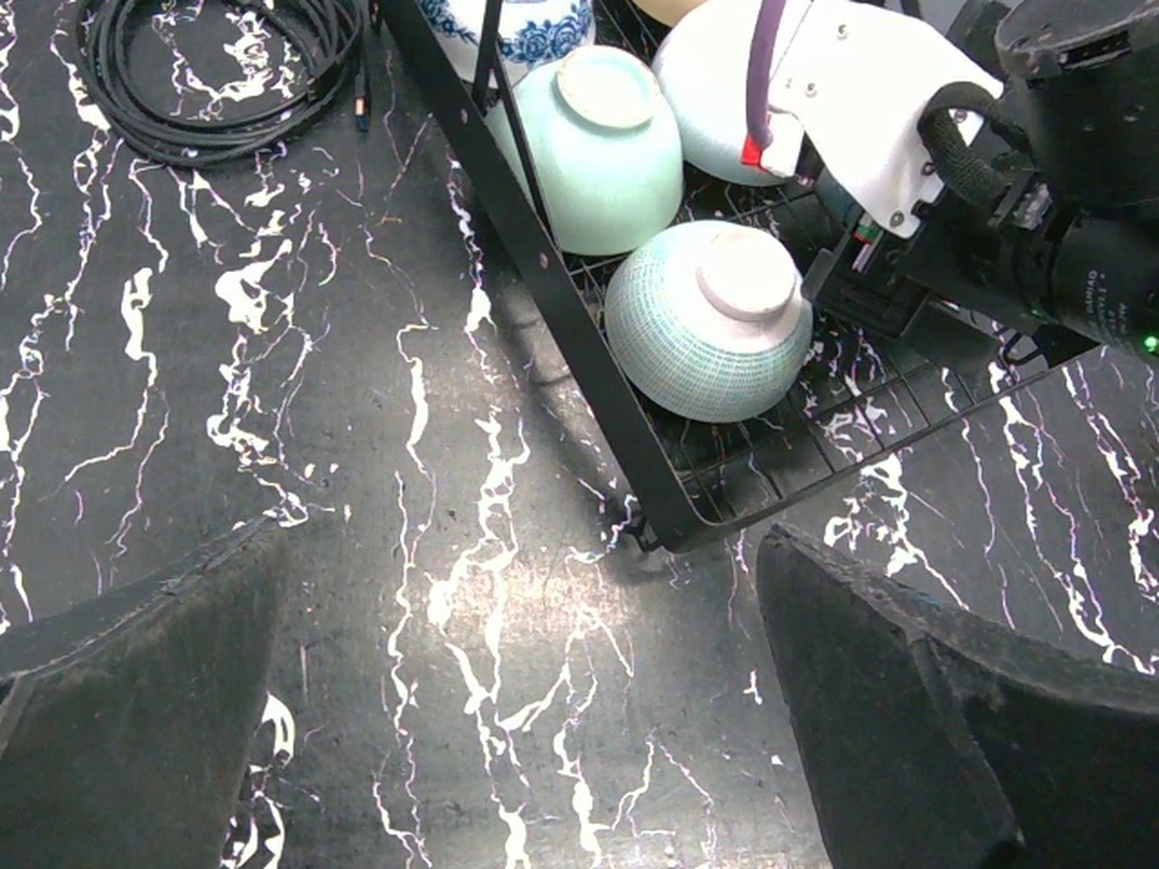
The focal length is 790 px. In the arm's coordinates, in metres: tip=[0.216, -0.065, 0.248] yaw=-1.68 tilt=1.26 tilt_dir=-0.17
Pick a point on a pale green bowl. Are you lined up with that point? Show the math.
Pale green bowl: at (598, 122)
Spot straight below the gripper: (437, 662)
Gap right in the image: about 0.061 m
Gap up in the image: about 0.246 m
Image right, in the arm's axes = (cos(yaw), sin(yaw)) = (cos(-1.68), sin(-1.68)) = (-0.109, -0.994)
Image up, in the arm's axes = (-sin(yaw), cos(yaw)) = (0.994, -0.109)
Move = gap right * image right + gap up * image up = 0.061 * (-0.109, -0.994) + 0.246 * (0.994, -0.109) = (0.238, -0.087) m
Target = tip + move = (0.216, -0.065) + (0.238, -0.087) = (0.454, -0.152) m
Length of the move = sqrt(0.238^2 + (-0.087)^2) = 0.253 m
Lined up (within 0.02 m)? 0.253 >= 0.02, so no
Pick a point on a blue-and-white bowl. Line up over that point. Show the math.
Blue-and-white bowl: at (710, 317)
Spot straight below the gripper: (437, 662)
Gap right in the image: about 0.116 m
Gap up in the image: about 0.153 m
Image right, in the arm's axes = (cos(yaw), sin(yaw)) = (cos(-1.68), sin(-1.68)) = (-0.109, -0.994)
Image up, in the arm's axes = (-sin(yaw), cos(yaw)) = (0.994, -0.109)
Move = gap right * image right + gap up * image up = 0.116 * (-0.109, -0.994) + 0.153 * (0.994, -0.109) = (0.139, -0.132) m
Target = tip + move = (0.216, -0.065) + (0.139, -0.132) = (0.355, -0.197) m
Length of the move = sqrt(0.139^2 + (-0.132)^2) = 0.192 m
Lined up before the move (within 0.02 m)? 0.192 >= 0.02, so no
